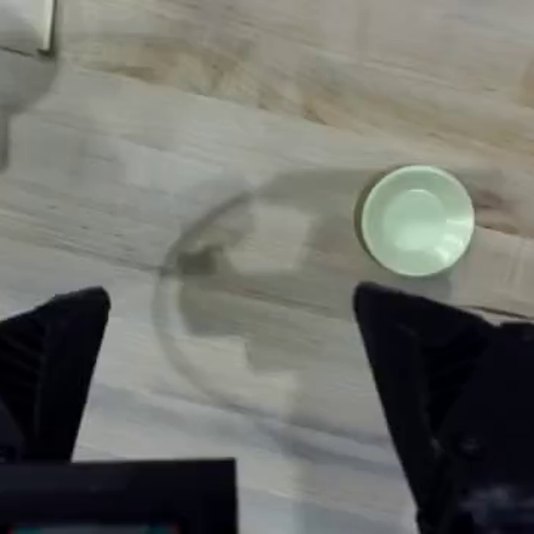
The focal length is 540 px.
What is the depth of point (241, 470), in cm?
42.1
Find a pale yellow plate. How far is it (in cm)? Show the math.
Position in the image: (414, 212)
Edges: (356, 221), (473, 221)
Apparent size = 473 - 356 = 117 px
Actual size ≈ 8.3 cm
Depth = focal length × actual size / apparent size = 540 × 8.3 / 117 = 38.3 cm
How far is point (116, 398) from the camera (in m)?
0.418
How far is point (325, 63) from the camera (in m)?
0.391
